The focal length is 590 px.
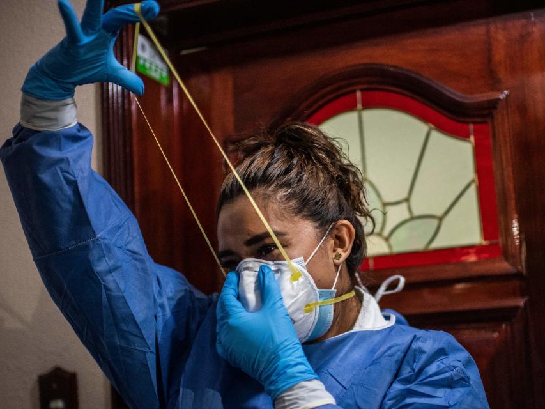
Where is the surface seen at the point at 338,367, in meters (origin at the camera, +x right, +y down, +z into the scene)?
(0.14, 0.33, 1.21)

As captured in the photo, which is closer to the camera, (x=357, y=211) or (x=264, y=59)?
(x=357, y=211)

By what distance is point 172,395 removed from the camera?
123cm

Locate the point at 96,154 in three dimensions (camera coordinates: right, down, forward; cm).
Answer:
(-49, -14, 164)

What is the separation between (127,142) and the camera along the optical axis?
163cm

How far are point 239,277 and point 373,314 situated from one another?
338 millimetres

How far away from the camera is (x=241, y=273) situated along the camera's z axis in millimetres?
1215

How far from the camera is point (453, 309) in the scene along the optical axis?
1.56 meters

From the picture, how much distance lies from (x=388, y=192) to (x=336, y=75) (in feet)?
1.21

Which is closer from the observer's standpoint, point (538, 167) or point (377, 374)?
point (377, 374)

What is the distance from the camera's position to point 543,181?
5.05ft

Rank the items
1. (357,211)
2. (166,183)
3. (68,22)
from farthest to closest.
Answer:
1. (166,183)
2. (357,211)
3. (68,22)

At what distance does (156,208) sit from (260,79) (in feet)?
1.64

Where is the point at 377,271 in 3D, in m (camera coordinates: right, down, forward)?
(0.30, 0.19, 1.65)

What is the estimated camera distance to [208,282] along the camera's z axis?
5.70ft

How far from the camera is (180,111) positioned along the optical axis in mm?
1825

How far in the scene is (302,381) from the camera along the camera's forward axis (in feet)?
3.43

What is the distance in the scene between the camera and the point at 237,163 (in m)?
1.48

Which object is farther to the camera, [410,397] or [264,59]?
[264,59]

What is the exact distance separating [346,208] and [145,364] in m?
0.57

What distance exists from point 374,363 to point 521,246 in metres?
0.59

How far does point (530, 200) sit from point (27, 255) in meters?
1.37

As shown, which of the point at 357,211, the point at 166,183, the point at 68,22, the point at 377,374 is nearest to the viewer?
the point at 68,22
